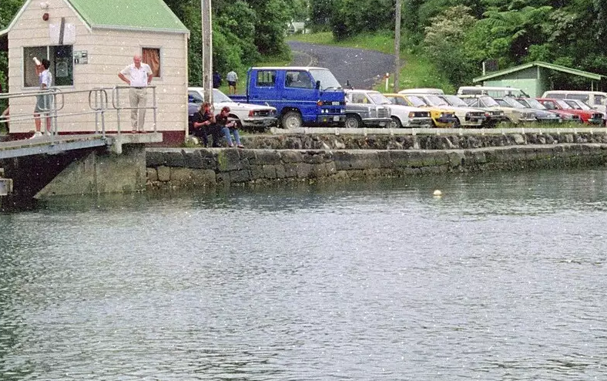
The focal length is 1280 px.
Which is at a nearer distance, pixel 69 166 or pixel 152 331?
pixel 152 331

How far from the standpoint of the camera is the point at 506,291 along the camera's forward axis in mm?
15699

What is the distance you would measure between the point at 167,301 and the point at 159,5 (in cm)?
1882

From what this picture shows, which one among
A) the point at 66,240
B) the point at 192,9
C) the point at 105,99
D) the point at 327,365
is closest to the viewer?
the point at 327,365

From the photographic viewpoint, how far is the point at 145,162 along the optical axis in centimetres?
3173

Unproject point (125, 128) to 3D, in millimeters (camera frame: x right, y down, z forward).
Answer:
(-4319, -1506, 31155)

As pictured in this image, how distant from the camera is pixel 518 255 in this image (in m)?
19.2

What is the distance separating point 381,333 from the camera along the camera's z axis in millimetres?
13192

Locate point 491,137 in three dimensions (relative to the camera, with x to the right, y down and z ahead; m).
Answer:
(6.41, -1.80, 43.51)

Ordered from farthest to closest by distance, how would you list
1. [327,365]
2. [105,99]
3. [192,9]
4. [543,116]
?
[192,9] > [543,116] > [105,99] > [327,365]

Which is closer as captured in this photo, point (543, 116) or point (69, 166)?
point (69, 166)

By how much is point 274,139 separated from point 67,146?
9057 mm

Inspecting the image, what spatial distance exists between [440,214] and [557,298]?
36.4ft

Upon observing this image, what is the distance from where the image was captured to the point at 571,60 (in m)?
69.4

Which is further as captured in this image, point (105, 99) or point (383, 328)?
point (105, 99)

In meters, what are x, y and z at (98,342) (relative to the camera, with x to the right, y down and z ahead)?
(-2.05, 1.51, 12.97)

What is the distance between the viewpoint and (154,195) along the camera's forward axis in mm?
30915

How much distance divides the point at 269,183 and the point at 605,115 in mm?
22894

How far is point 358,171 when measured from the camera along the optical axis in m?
37.5

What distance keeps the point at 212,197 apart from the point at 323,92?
1250 centimetres

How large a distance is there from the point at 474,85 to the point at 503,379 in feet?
196

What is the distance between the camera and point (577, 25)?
69443 mm

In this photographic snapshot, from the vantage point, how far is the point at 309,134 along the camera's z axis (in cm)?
3810
